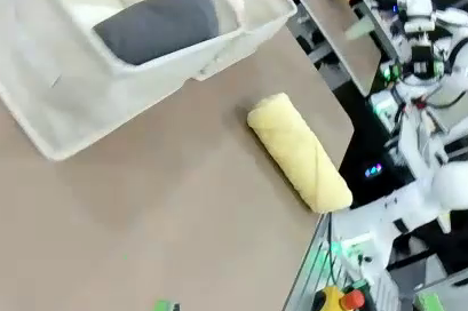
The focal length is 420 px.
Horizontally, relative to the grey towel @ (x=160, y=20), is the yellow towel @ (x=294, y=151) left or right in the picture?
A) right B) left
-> A) right
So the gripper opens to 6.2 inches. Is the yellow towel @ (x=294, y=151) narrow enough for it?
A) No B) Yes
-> B) Yes
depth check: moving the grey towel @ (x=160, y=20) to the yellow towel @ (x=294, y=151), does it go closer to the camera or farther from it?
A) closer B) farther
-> B) farther
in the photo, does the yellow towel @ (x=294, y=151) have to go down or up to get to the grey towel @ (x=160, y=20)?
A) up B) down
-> A) up
